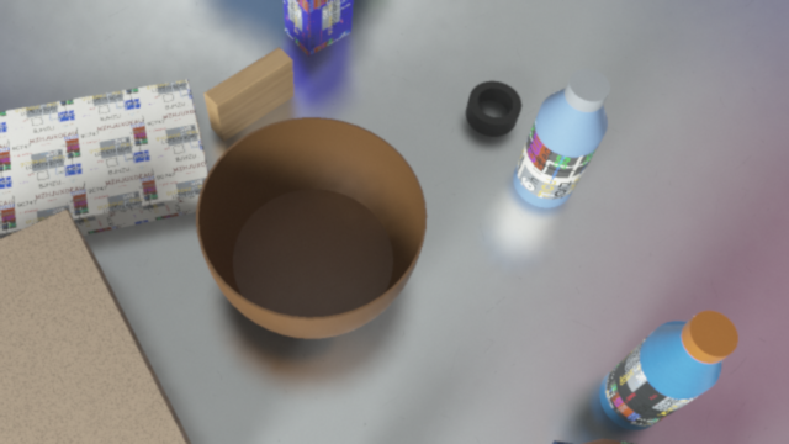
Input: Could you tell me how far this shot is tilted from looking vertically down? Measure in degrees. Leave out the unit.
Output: 28
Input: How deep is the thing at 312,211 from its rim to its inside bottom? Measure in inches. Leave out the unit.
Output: 3
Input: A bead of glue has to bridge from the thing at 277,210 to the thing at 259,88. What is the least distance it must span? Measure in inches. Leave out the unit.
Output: 2
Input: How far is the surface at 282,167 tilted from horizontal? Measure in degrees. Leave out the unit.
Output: 74
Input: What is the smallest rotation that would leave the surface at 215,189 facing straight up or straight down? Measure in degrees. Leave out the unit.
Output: 86
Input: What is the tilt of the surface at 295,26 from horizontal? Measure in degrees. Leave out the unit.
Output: 90
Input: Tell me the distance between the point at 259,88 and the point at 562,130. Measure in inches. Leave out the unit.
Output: 10
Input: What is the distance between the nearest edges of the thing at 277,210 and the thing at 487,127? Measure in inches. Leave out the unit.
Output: 5
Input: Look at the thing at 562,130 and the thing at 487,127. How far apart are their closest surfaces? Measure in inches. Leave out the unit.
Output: 1
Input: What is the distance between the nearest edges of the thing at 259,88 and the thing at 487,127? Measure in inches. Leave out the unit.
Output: 6
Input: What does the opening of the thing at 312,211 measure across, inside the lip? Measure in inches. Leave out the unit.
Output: 6
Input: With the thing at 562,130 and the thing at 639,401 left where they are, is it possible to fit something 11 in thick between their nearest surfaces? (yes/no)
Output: no
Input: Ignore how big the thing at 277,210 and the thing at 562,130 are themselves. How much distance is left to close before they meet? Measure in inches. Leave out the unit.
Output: 4
